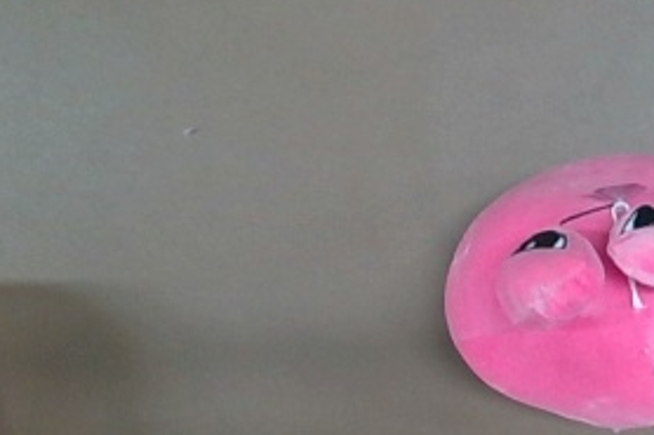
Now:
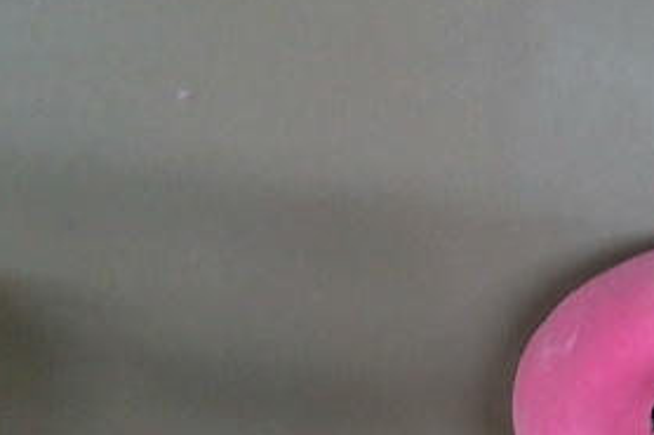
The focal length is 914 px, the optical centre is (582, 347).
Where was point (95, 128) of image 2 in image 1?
[130, 166]
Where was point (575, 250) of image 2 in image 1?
[484, 198]
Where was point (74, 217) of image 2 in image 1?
[123, 234]
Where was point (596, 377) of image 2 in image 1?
[481, 264]
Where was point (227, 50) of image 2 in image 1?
[212, 95]
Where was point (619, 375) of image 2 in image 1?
[494, 257]
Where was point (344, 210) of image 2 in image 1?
[312, 196]
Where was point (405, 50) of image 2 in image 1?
[337, 72]
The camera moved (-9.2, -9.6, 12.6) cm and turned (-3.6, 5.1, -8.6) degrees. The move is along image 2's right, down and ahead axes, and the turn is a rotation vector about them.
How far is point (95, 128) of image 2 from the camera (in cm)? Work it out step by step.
In image 1: (130, 166)
Lens distortion: small
Corrected for the turn = (130, 166) rotated by (3.6, -5.1, 8.6) degrees = (55, 18)
Shift in y = 18 - 128 = -110 px
Pixels from centre = 18 - 347 = -329 px
Depth = (focal length * move down - pixels from centre * move ahead) / shift = (914 * (-9.6) - (-329) * 12.6) / (-110) = (-8774.4 - (-4145.4)) / (-110) = -4629 / (-110) = 42.1 cm
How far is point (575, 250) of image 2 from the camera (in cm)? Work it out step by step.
In image 1: (484, 198)
Lens distortion: small
Corrected for the turn = (484, 198) rotated by (3.6, -5.1, 8.6) degrees = (428, 117)
Shift in x = 428 - 575 = -147 px
Pixels from centre = 428 - 582 = -154 px
Depth = (focal length * move right - pixels from centre * move ahead) / shift = (914 * (-9.2) - (-154) * 12.6) / (-147) = (-8408.8 - (-1940.4)) / (-147) = -6468.4 / (-147) = 44.0 cm
